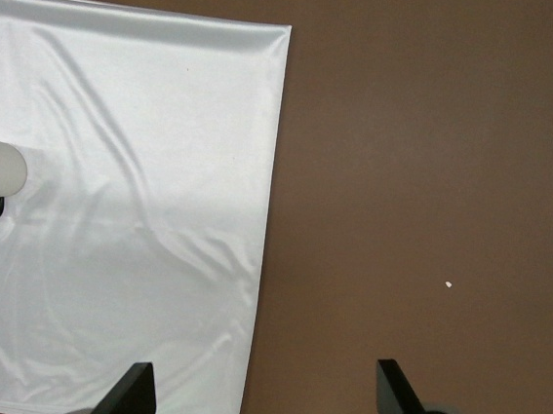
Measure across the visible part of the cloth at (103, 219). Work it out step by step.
Actual span ≈ 42.7 cm
Edge pixels: (5, 208), (263, 239)
Span in the image = √((263 - 5)² + (239 - 208)²) = 260 px
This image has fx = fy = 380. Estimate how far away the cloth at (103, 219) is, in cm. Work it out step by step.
Depth = focal length · actual span / span in the image = 380 · 42.7 / 260 = 62.4 cm
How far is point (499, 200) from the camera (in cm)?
57.4
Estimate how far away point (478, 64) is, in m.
0.55
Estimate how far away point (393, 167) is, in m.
0.57
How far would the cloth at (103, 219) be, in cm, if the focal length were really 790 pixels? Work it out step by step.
Depth = focal length · actual span / span in the image = 790 · 42.7 / 260 = 129.7 cm
